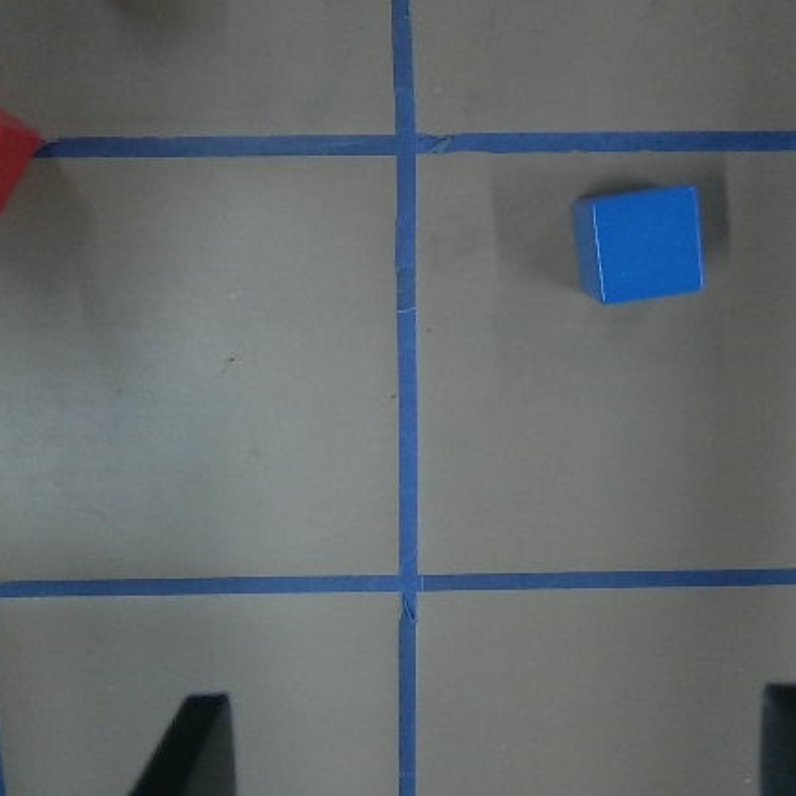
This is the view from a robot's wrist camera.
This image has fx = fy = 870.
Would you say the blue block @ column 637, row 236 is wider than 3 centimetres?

yes

